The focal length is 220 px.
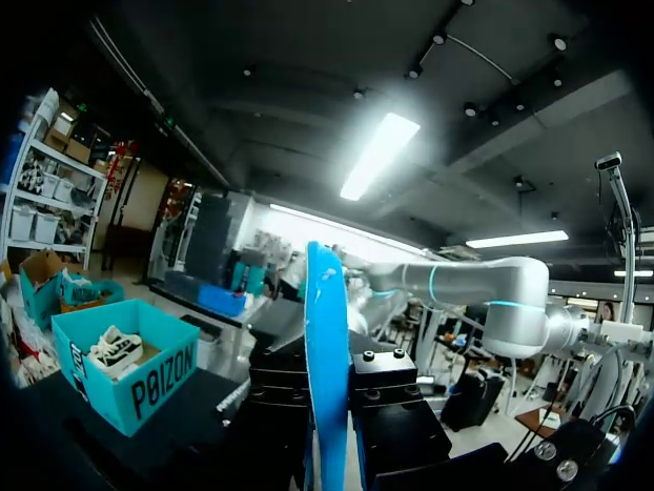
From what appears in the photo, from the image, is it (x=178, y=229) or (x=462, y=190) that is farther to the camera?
(x=178, y=229)

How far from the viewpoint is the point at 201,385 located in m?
0.498

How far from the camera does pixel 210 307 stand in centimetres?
141.1

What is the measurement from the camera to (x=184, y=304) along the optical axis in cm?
135.2

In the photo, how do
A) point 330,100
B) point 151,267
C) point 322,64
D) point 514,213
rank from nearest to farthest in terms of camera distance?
1. point 322,64
2. point 330,100
3. point 514,213
4. point 151,267

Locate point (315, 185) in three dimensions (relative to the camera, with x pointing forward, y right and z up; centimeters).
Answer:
(405.2, -20.7, 111.9)

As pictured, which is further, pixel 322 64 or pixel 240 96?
pixel 240 96

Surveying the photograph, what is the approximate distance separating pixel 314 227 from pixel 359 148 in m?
2.064

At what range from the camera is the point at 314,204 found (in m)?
4.290

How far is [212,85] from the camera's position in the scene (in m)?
1.973

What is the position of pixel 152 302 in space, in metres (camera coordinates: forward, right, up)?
(1.366, -1.433, -0.449)

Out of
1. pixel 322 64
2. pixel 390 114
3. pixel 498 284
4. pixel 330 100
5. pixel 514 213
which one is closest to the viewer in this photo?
pixel 498 284

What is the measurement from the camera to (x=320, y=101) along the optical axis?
2059 millimetres

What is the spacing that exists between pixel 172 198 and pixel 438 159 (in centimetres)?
464.3

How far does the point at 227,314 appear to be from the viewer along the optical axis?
138.8cm

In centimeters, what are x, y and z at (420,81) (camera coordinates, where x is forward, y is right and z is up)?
(141.7, 79.5, 143.9)

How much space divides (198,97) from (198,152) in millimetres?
1110

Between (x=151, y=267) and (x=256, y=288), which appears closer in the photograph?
(x=256, y=288)

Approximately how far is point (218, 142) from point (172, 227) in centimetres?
191.5

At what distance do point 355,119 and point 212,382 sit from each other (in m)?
2.557

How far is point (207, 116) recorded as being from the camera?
2.529 meters

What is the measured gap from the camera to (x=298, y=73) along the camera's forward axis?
5.646 ft

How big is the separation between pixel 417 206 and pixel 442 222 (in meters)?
0.688
